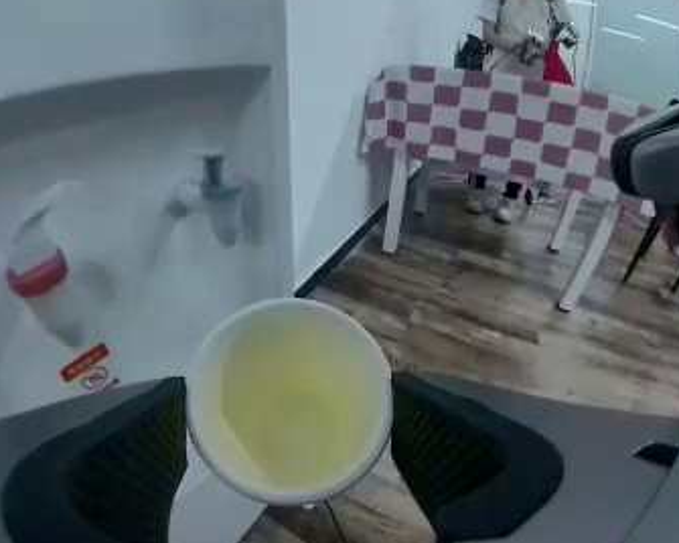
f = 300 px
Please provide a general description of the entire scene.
Two black gripper fingers hold a pale, round cup in front of a white recess fitted with two dispenser taps, one of which has a red band. In the background, a person stands behind a table draped with a checked cloth. The floor has a wood-plank appearance.

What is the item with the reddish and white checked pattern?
A tablecloth.

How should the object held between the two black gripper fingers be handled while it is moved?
Keep it upright and grip gently.

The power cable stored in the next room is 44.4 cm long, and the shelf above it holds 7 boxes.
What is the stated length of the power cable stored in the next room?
The power cable is stated to be 44.4 cm long.

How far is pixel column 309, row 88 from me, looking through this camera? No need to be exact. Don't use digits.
sixty-six centimetres

